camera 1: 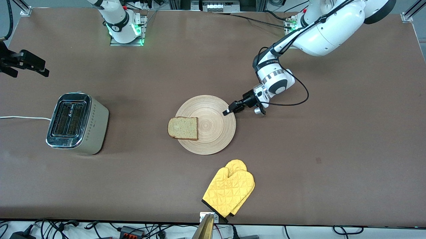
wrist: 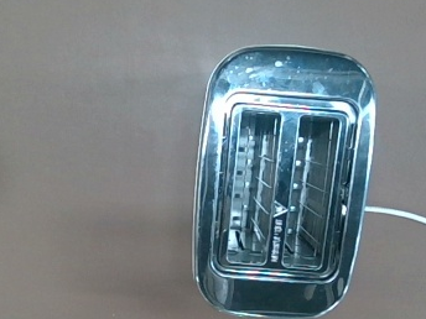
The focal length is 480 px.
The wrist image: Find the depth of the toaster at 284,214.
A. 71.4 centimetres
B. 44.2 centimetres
B
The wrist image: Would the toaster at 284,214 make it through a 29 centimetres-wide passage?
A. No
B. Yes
B
